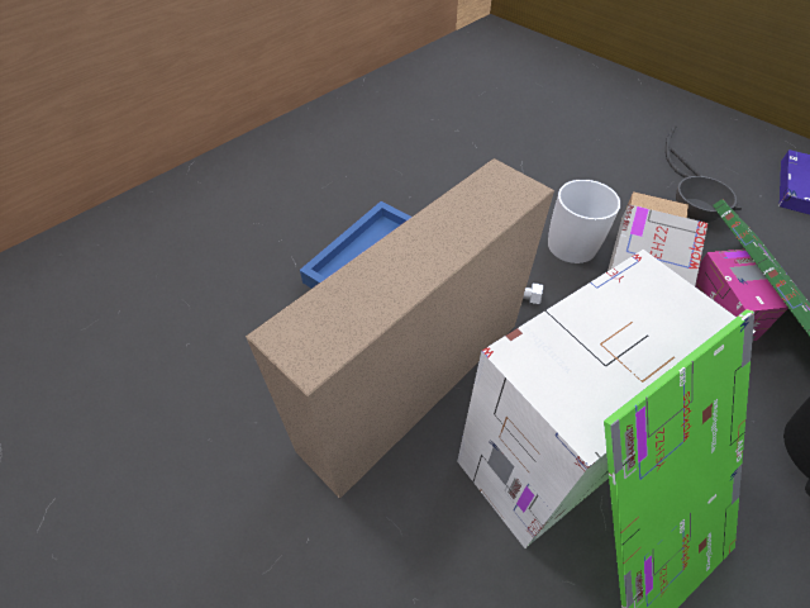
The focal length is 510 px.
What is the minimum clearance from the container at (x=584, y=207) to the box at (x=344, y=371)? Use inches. 4
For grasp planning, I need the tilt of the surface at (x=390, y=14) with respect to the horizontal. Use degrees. 90
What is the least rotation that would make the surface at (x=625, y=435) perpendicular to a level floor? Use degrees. 27
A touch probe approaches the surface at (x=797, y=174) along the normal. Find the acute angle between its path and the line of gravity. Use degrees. 0
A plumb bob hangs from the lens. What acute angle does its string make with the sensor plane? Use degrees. 52
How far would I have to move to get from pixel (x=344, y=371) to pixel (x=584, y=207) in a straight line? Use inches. 15
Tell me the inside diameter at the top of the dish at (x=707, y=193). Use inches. 2
